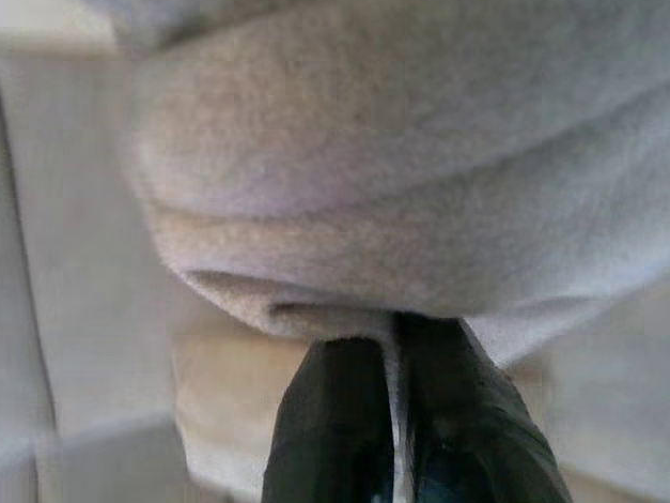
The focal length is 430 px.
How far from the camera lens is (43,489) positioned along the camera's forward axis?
37.16 inches

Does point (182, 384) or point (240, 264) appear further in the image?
point (182, 384)

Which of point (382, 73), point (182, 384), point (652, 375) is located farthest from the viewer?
point (182, 384)

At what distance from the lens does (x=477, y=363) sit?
61mm

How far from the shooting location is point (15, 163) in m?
0.596

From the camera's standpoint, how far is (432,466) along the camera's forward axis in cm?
6.0

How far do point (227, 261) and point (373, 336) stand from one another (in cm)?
2.4

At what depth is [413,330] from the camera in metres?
0.067

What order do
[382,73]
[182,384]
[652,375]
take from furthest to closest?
[182,384]
[652,375]
[382,73]

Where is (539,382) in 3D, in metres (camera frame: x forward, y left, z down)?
(0.496, -0.237, 0.153)

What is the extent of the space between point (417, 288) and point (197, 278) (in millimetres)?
35

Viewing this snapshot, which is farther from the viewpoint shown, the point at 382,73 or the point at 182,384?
the point at 182,384

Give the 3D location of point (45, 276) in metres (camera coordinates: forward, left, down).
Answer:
(0.630, 0.427, 0.037)

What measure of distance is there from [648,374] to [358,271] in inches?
19.60

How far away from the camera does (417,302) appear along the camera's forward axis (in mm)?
62

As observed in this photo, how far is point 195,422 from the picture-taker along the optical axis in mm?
659

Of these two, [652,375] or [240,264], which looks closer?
[240,264]

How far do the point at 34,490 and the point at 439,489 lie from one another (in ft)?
3.961

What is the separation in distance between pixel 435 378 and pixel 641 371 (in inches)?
19.16

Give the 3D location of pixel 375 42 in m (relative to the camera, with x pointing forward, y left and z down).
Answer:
(0.053, -0.005, -0.026)

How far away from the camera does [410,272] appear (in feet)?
0.192

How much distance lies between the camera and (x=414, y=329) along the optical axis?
0.067m

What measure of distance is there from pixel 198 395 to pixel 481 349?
667 mm
